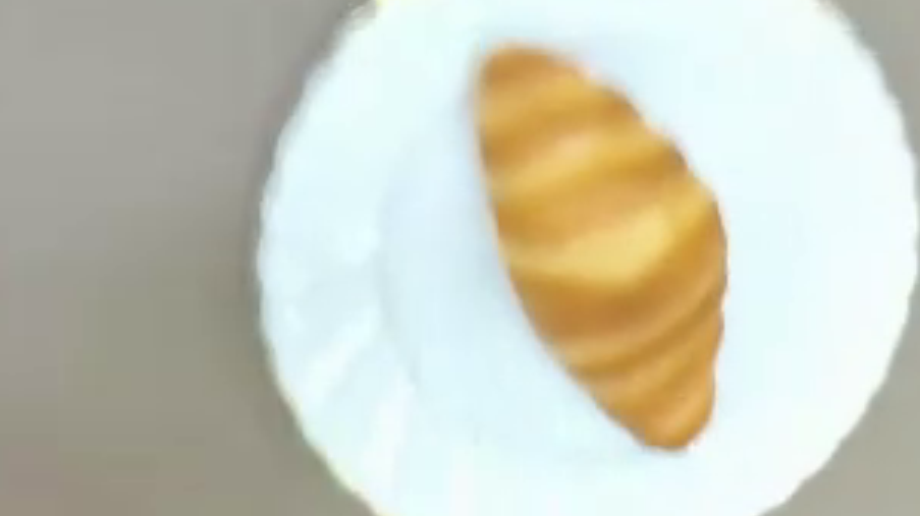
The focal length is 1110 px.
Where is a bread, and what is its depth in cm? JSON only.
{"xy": [603, 239], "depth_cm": 31.9}
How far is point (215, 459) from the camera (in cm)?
36.1
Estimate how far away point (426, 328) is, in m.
0.356
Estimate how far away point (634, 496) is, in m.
0.384
